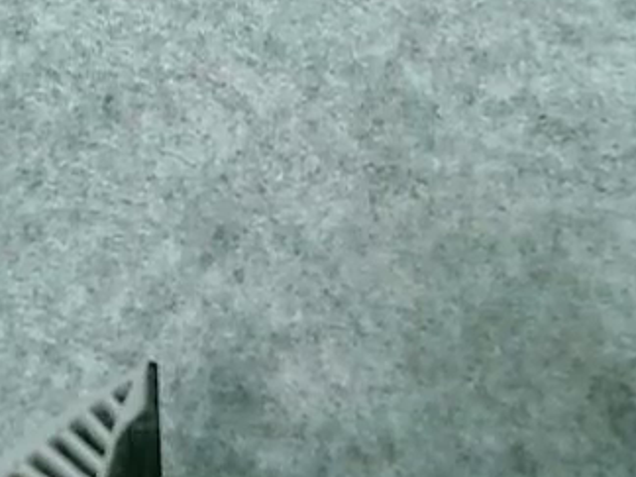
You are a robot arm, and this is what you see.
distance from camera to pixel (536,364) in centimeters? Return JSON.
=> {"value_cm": 17.0}
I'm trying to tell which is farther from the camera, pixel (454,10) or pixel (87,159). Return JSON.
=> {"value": "pixel (454,10)"}
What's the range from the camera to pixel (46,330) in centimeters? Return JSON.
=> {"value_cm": 15.2}
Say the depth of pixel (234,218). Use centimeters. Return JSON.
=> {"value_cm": 16.6}
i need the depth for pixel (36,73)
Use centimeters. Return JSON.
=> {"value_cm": 16.7}
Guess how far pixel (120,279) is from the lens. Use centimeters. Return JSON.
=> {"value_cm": 15.8}
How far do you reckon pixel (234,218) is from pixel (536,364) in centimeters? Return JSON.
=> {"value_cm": 6.3}
